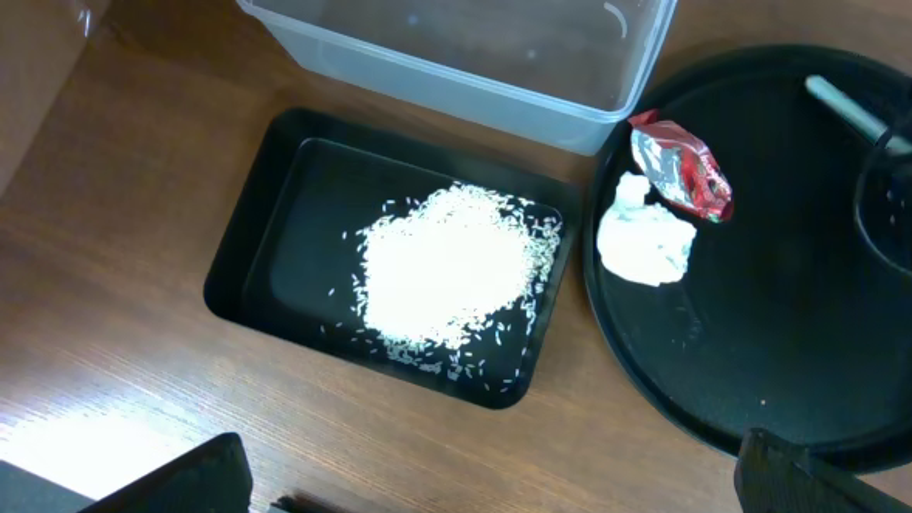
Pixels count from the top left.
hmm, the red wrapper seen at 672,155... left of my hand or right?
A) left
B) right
B
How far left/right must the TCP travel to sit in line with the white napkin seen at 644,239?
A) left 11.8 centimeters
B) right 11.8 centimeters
B
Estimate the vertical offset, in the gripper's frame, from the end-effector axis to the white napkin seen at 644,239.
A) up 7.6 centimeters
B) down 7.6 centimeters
B
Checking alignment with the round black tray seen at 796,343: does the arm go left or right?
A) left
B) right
B
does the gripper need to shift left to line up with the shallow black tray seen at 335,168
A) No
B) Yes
B
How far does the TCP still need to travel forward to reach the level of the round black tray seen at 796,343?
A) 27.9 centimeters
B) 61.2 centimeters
A
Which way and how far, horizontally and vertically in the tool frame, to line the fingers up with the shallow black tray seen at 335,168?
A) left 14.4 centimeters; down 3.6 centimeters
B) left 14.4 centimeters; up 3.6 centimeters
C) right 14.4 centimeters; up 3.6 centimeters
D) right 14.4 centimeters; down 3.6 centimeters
A
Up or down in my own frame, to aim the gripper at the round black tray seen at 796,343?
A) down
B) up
A
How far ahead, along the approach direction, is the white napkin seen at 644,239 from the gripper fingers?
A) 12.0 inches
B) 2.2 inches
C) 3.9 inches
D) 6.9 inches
A
